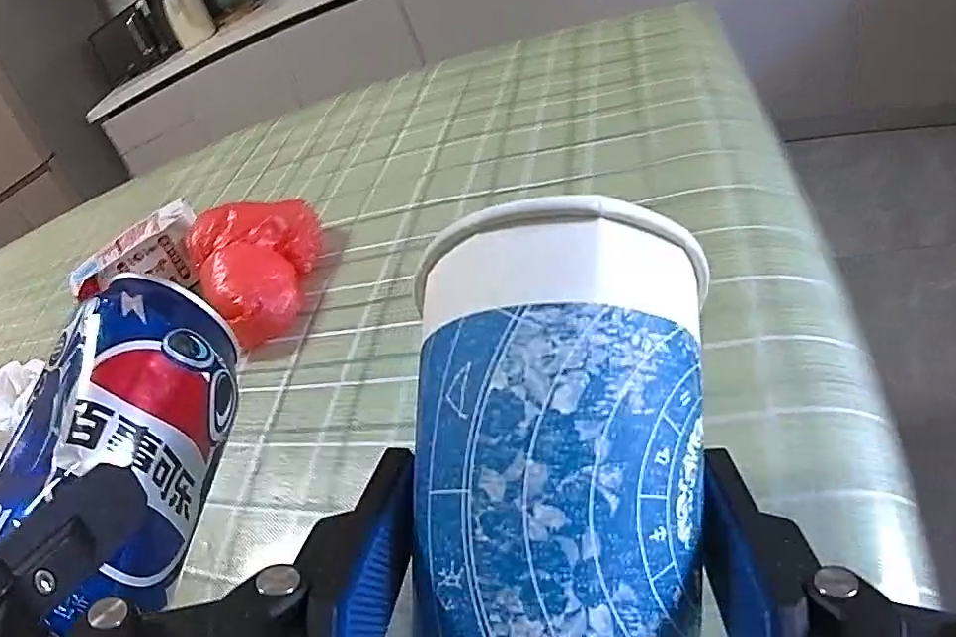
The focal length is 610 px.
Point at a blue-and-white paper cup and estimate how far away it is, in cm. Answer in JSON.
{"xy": [559, 479], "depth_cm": 8.1}
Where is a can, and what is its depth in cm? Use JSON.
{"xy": [137, 390], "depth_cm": 12.3}
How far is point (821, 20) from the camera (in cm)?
138.6
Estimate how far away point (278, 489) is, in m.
0.23
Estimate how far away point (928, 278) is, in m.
1.22
